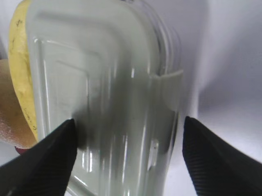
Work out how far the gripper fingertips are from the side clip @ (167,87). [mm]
approx. 44 mm

